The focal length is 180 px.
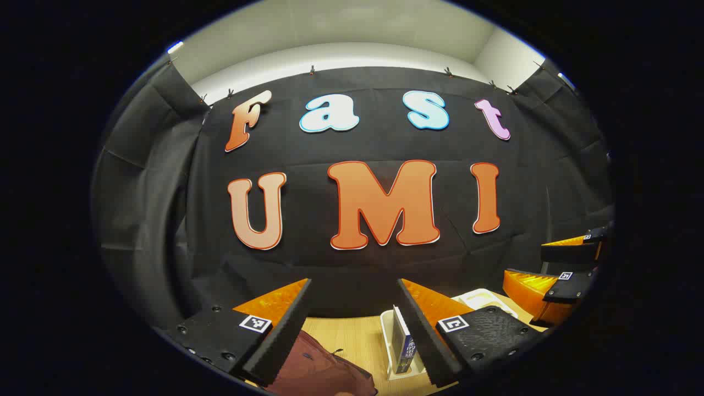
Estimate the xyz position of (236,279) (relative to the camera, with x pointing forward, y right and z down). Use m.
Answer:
(0.571, -0.486, 0.383)

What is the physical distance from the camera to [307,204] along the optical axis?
57.3cm

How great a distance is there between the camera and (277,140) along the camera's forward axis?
588mm

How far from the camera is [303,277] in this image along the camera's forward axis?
56.8 cm

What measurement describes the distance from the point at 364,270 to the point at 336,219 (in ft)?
0.743

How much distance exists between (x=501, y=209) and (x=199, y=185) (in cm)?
128.2

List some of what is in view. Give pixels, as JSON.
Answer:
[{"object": "white bookshelf rack", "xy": [386, 336]}, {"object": "maroon schoolbag", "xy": [325, 369]}]

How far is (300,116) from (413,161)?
1.523 feet

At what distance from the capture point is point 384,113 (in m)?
0.586

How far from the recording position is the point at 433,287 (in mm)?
572

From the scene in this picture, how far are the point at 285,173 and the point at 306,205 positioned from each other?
0.496ft

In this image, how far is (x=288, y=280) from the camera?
0.570 metres

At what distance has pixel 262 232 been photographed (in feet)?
1.884

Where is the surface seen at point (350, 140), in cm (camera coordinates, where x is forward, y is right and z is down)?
(58.1, 0.1, -24.0)

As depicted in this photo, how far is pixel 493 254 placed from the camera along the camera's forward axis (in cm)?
48.6
